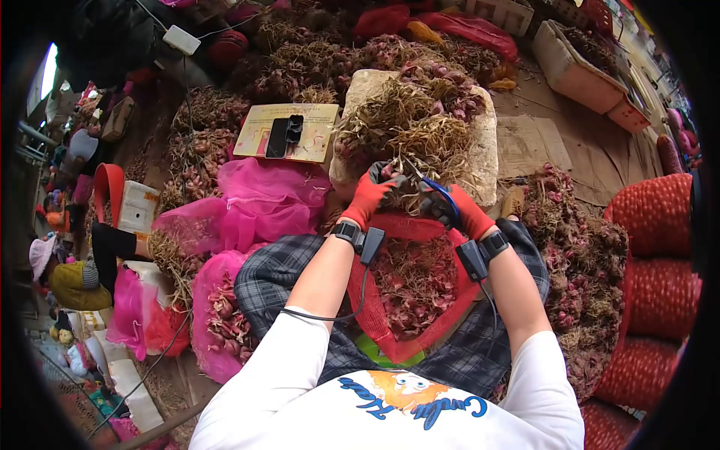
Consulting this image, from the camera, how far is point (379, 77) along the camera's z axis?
59.9 cm

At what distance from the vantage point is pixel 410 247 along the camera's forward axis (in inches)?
20.58

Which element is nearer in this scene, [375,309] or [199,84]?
[375,309]

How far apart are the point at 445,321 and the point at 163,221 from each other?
1.087 metres

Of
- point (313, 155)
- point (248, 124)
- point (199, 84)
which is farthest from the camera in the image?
point (199, 84)

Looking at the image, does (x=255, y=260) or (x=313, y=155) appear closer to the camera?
(x=255, y=260)

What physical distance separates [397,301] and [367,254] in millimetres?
203

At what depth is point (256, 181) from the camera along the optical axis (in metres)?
0.714

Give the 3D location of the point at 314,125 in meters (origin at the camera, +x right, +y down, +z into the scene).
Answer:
(-0.149, -0.330, 0.745)

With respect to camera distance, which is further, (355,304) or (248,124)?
(248,124)

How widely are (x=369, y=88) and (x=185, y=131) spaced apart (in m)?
0.884

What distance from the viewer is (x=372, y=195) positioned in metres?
0.433

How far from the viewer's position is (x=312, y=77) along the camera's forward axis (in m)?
0.826

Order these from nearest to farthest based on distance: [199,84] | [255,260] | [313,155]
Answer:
[255,260] < [313,155] < [199,84]

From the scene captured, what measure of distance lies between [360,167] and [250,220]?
0.366 meters

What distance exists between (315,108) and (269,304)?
667mm

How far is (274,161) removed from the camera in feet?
2.443

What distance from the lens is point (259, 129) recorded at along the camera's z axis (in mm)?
772

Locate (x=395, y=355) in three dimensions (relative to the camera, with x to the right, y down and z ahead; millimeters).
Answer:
(88, 313, 461)

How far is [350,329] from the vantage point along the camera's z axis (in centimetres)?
75.3

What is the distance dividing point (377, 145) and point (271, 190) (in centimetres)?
40.5

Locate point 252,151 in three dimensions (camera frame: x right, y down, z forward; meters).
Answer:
(-0.384, -0.254, 0.759)

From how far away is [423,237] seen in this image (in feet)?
1.748
